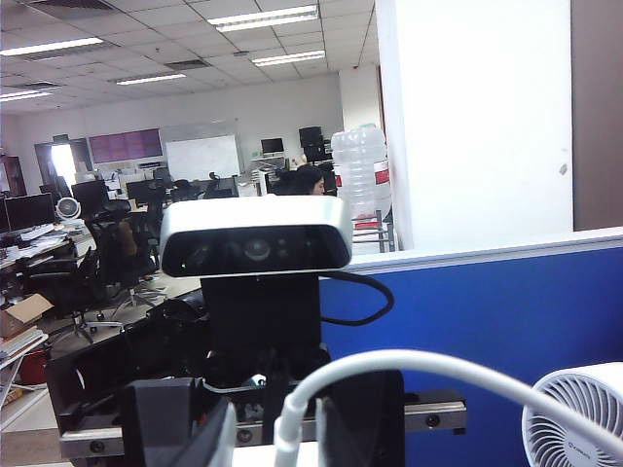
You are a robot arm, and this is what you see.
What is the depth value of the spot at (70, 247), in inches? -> Approximately 167.9 in.
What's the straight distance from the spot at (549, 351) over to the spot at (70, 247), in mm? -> Approximately 4512 mm.
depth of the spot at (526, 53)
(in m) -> Approximately 1.535 m.
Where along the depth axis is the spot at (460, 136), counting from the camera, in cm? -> Approximately 159.1 cm.
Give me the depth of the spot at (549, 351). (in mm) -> Approximately 653 mm.
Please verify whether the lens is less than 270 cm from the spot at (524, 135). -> Yes.
